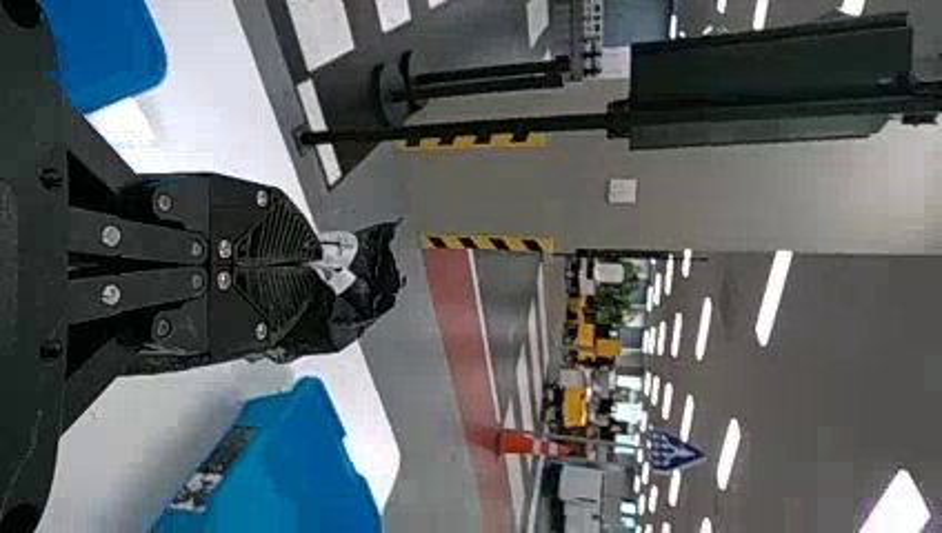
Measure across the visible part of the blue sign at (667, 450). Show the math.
Actual size: about 41.9 cm
Opposite edges: (649, 450), (698, 450)
Apparent size = 698 - 649 = 49 px
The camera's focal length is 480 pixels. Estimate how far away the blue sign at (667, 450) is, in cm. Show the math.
Depth = focal length * actual size / apparent size = 480 * 41.9 / 49 = 410.4 cm
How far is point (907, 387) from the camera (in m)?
2.644
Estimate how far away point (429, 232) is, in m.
2.803
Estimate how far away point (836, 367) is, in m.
3.389
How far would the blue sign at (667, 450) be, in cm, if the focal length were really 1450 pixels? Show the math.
Depth = focal length * actual size / apparent size = 1450 * 41.9 / 49 = 1239.9 cm
